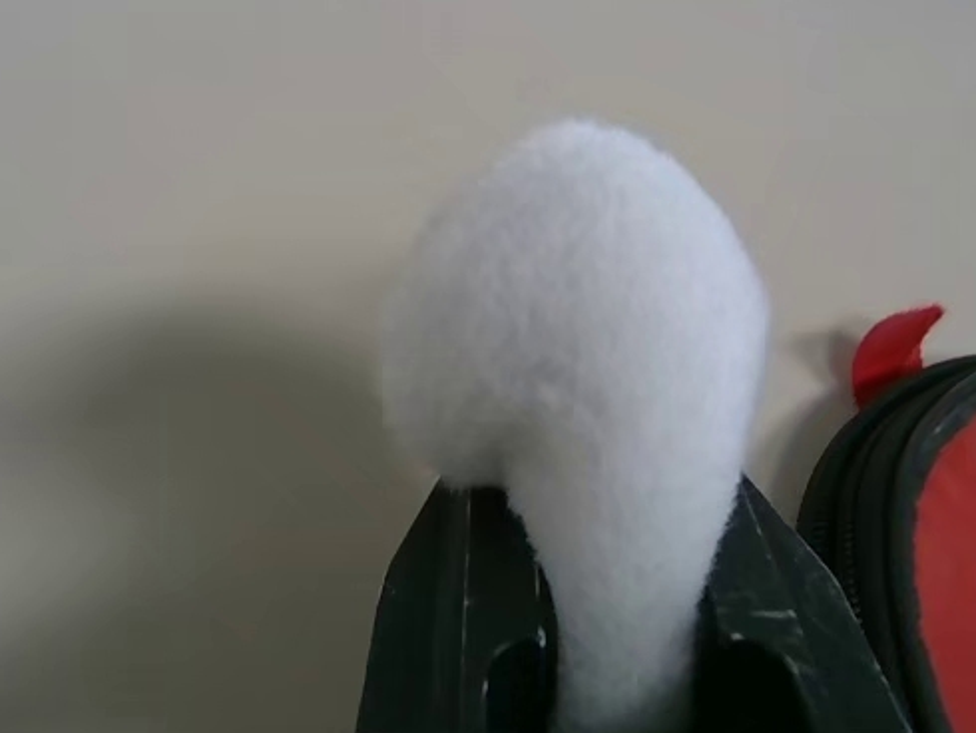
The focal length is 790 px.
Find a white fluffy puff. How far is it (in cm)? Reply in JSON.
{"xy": [578, 311], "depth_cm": 5.9}
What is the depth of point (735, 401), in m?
0.062
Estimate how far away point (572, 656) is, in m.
0.062
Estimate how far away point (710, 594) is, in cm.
6.1
